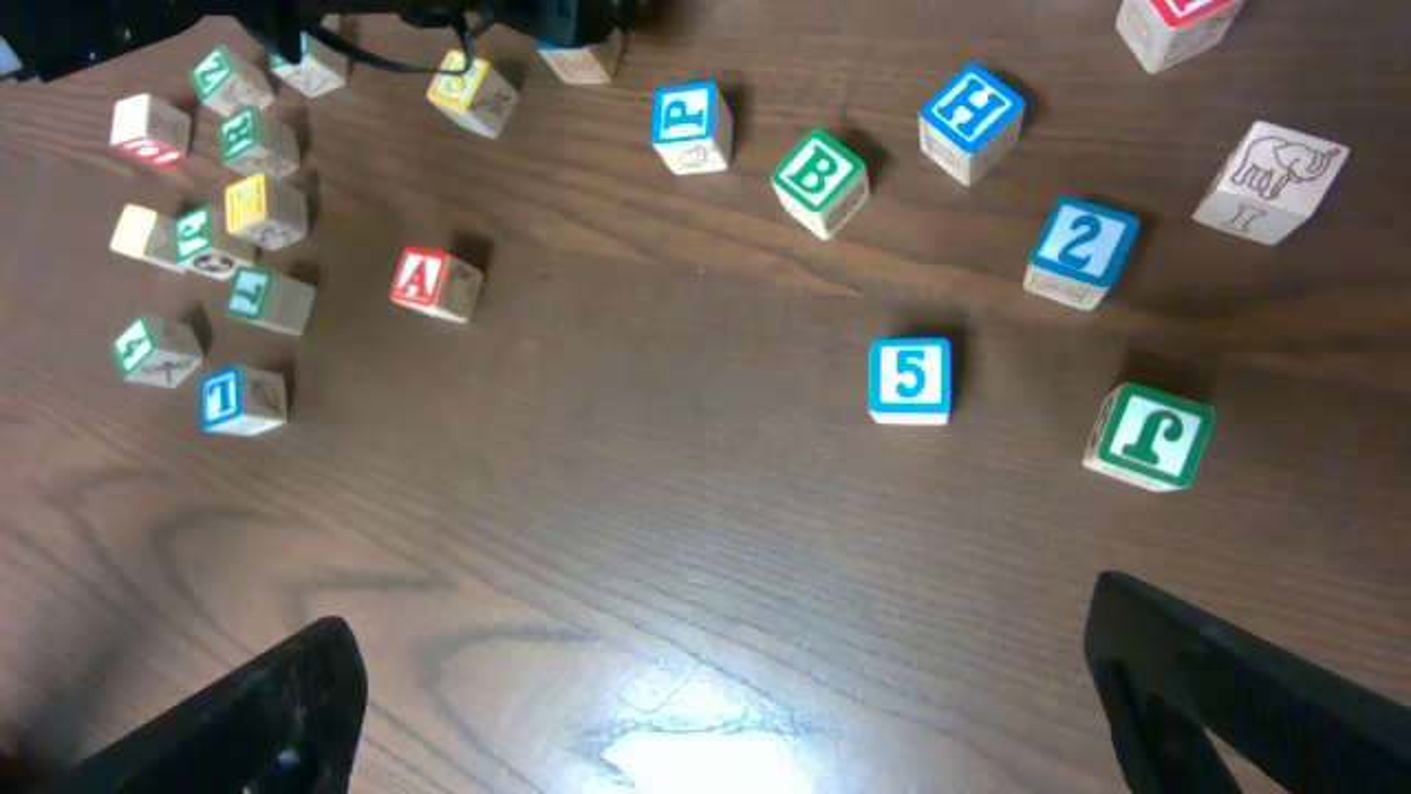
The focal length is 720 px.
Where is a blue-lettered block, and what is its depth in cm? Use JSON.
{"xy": [909, 371], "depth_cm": 27.5}
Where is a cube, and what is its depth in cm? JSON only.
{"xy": [1282, 168], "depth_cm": 24.7}
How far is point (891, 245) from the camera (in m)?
0.32
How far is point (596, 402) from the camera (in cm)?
34.9
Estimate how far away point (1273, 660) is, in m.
0.07
